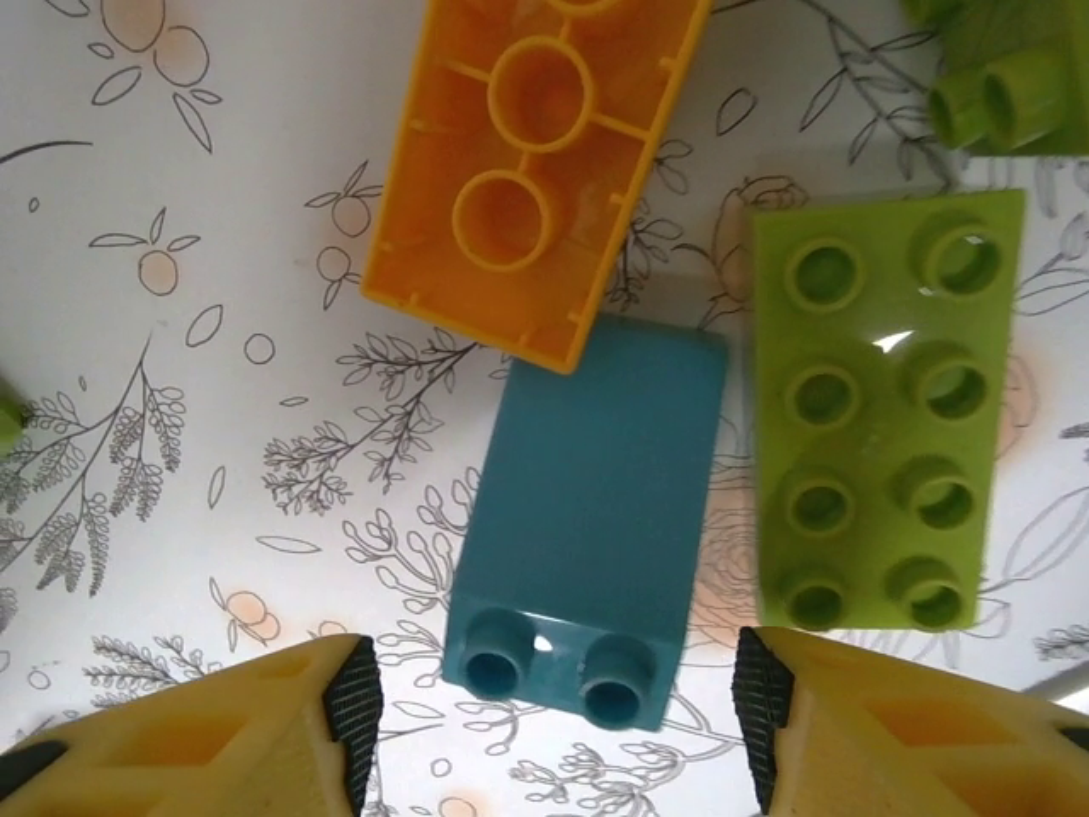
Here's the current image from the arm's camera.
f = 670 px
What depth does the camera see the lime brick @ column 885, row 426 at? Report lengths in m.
Roughly 0.089m.
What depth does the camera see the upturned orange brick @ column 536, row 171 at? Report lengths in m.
Roughly 0.085m.
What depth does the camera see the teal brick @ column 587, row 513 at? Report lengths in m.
Roughly 0.091m.
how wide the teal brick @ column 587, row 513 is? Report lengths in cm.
3.1cm
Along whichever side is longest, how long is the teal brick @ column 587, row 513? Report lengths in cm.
Estimated 5.9cm.
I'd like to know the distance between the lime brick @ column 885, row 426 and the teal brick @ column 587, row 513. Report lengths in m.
My estimate is 0.042m.
